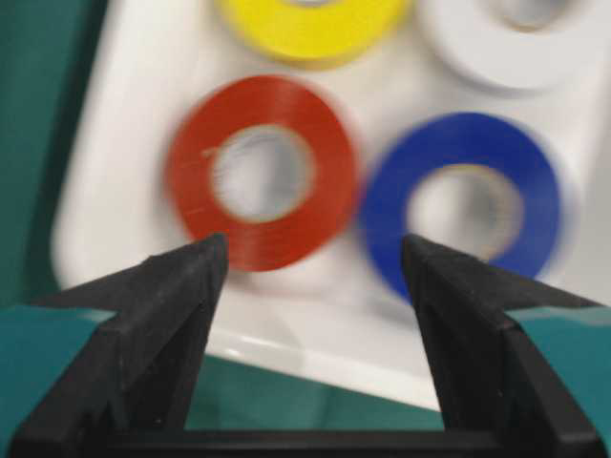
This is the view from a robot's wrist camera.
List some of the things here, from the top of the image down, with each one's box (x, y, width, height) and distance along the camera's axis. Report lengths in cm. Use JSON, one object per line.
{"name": "yellow tape roll", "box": [219, 0, 192, 66], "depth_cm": 22.9}
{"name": "white tape roll", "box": [417, 0, 194, 90], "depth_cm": 21.8}
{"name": "white tray", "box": [53, 0, 556, 408], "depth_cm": 23.6}
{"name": "red tape roll", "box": [166, 75, 191, 196], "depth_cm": 22.6}
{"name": "blue tape roll", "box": [360, 113, 201, 185], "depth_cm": 22.0}

